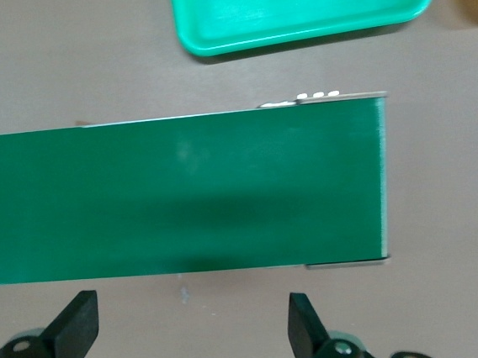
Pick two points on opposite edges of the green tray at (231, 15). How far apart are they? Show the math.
Real span ~ 23.6 cm
Edge pixels: (175, 18), (413, 18)
Span in pixels = 413 - 175 = 238 px
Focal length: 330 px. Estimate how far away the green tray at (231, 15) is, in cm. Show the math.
Distance = focal length * real span / span in pixels = 330 * 23.6 / 238 = 32.7 cm
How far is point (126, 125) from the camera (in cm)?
29.9
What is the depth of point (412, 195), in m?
0.364
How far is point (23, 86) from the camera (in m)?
0.369
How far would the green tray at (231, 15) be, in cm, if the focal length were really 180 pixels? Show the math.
Distance = focal length * real span / span in pixels = 180 * 23.6 / 238 = 17.8 cm
